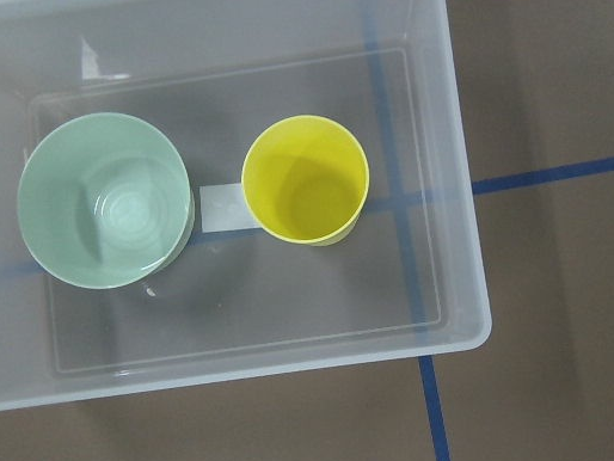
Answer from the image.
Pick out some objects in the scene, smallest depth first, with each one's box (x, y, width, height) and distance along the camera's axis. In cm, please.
- yellow cup: [241, 115, 128, 131], 41.3 cm
- light green bowl: [18, 113, 176, 176], 42.5 cm

